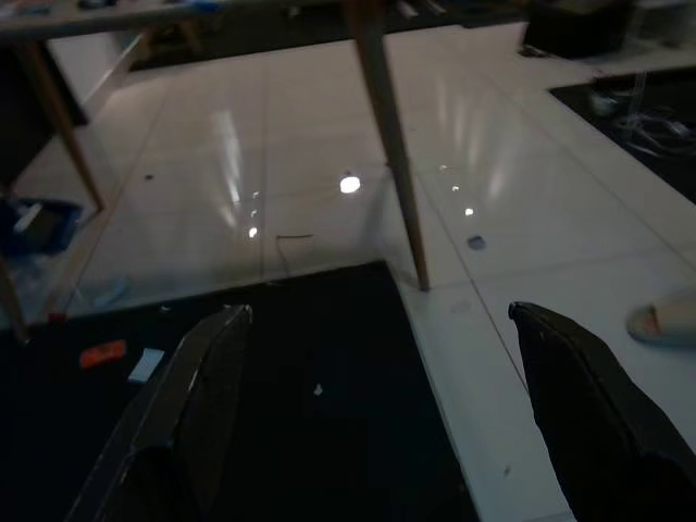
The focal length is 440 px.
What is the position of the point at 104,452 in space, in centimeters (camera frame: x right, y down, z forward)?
(-3.6, 3.0, 6.6)

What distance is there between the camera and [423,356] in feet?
2.932

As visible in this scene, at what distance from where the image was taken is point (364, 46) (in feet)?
2.462

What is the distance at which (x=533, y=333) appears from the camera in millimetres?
96

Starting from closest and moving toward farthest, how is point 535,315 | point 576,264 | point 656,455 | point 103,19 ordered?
1. point 656,455
2. point 535,315
3. point 103,19
4. point 576,264

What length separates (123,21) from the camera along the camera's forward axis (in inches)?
24.95

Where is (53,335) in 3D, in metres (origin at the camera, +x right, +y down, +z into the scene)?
(-0.690, 0.192, 1.030)

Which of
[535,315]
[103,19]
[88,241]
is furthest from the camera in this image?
[88,241]

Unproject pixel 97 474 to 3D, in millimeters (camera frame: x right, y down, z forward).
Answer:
(-35, 31, 61)

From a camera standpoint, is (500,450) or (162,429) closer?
(162,429)

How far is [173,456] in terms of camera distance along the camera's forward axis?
6.6cm

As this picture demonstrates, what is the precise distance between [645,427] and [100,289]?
126.8cm

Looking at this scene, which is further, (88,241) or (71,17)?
(88,241)

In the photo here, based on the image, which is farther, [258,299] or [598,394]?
[258,299]

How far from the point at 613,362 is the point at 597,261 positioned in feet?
3.578

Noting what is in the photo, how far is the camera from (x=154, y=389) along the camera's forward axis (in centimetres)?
7.3

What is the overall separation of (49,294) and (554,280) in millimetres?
1255

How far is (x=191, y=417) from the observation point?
0.072m

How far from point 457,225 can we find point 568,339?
112.1 centimetres

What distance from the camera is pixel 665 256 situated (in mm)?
1023

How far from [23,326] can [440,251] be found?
1.002m

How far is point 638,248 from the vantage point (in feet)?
3.446

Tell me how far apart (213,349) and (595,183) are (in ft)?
4.553
